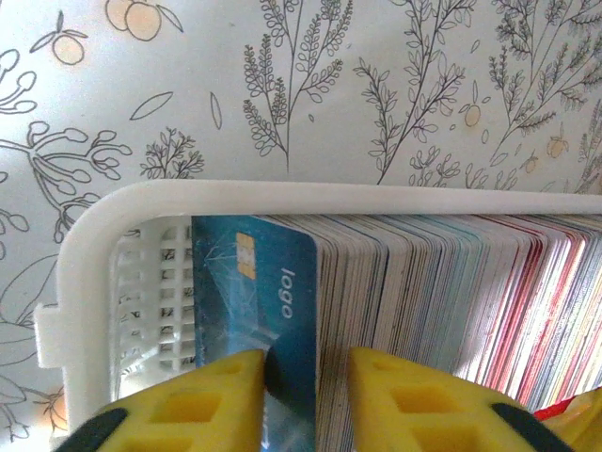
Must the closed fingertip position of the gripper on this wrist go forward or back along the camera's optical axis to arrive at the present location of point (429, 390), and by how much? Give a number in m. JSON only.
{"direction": "back", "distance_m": 0.022}

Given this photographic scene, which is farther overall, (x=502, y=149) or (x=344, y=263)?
(x=502, y=149)

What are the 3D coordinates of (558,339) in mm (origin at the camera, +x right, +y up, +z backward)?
(100, -44, -142)

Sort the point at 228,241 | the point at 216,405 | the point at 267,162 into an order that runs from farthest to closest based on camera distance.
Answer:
the point at 267,162 → the point at 228,241 → the point at 216,405

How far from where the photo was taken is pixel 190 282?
0.416 feet

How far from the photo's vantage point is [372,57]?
13.0cm

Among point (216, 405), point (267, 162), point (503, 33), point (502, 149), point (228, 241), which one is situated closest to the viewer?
point (216, 405)

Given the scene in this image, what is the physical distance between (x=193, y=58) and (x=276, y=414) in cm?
10.2

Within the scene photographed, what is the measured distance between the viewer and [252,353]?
0.086 metres

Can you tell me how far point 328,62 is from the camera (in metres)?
0.123

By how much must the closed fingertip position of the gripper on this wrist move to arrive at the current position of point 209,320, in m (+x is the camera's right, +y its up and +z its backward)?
(-0.032, 0.005, -0.025)

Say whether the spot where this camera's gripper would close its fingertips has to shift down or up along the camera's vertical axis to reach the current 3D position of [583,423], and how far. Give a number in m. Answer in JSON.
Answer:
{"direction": "down", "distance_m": 0.118}

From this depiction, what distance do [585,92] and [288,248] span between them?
0.642ft

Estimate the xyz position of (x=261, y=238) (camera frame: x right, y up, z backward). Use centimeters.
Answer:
(-1.0, -0.3, -8.8)

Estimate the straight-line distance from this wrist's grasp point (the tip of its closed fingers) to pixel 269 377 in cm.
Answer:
1.1

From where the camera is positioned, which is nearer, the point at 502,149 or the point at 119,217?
the point at 119,217

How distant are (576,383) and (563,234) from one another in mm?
91

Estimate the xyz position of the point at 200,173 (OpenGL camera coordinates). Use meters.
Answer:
(-0.033, 0.017, -0.118)

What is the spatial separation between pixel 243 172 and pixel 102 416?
0.266 ft

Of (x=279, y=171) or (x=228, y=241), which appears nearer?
(x=228, y=241)

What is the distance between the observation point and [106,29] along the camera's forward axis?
0.095 meters

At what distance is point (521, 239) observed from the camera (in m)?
0.110

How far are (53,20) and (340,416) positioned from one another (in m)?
0.125

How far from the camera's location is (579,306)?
141 millimetres

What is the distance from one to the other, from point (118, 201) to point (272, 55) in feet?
0.229

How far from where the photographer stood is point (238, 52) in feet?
0.362

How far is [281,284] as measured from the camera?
0.281 feet
